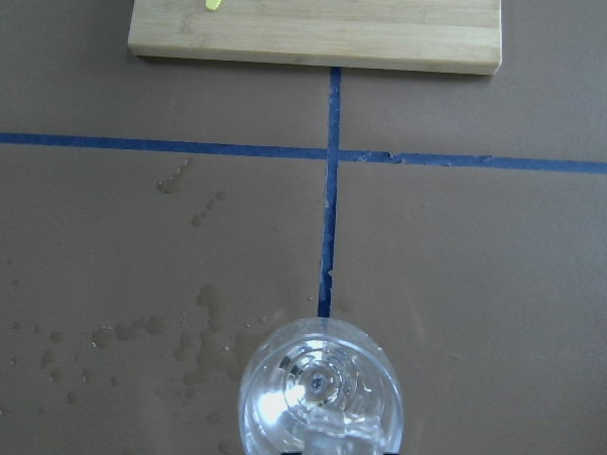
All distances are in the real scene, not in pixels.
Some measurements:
the point at (539, 231) / the point at (229, 194) distance - 10 inches.
range the point at (72, 218) to the point at (137, 102) - 5 inches.
straight-line distance the point at (59, 330) to the point at (389, 361) - 11 inches.
the point at (137, 102) z distance from camera - 17 inches.
the point at (539, 231) range from camera - 15 inches.
the point at (238, 388) depth from viewpoint - 15 inches.
estimated depth of the point at (389, 361) - 15 inches.
